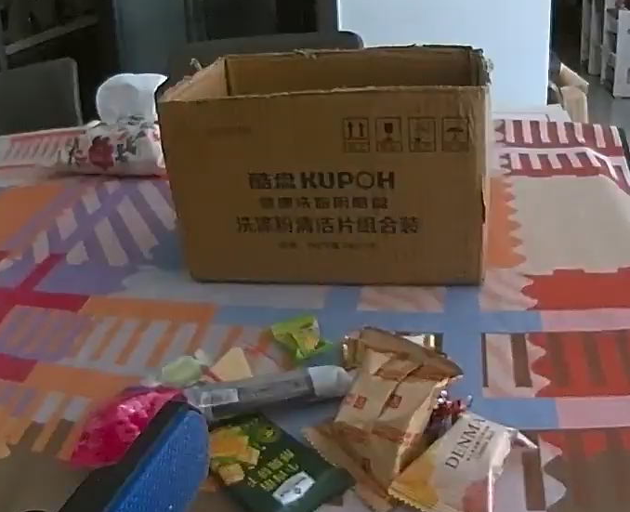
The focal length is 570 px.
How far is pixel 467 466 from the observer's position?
0.805 feet

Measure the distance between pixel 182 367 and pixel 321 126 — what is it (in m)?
0.18

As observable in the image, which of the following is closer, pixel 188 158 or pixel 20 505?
pixel 20 505

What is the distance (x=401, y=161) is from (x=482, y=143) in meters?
0.05

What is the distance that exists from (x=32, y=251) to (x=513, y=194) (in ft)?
1.63

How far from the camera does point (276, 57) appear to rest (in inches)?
19.15

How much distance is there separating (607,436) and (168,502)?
0.831 ft

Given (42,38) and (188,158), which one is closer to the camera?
(188,158)

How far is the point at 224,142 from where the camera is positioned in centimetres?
38.3

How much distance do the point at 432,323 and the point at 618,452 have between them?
6.04 inches

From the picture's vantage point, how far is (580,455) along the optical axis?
26.0cm

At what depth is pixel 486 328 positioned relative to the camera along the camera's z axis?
0.36 metres

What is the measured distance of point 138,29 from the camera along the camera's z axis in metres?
1.76

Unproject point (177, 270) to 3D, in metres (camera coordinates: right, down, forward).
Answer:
(-0.118, 0.013, 0.479)

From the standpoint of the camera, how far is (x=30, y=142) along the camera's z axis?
899 millimetres

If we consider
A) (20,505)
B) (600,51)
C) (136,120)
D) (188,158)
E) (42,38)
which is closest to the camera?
(20,505)

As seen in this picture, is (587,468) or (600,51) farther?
(600,51)

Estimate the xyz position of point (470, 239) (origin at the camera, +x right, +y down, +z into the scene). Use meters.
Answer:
(0.106, -0.011, 0.383)

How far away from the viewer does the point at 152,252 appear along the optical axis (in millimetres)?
513

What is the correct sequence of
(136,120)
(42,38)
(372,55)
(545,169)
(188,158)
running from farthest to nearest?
(42,38), (136,120), (545,169), (372,55), (188,158)

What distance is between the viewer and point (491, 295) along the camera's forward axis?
15.45 inches

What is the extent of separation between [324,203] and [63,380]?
0.22 m

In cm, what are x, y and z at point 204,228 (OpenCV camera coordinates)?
(-8.3, -2.0, 42.4)
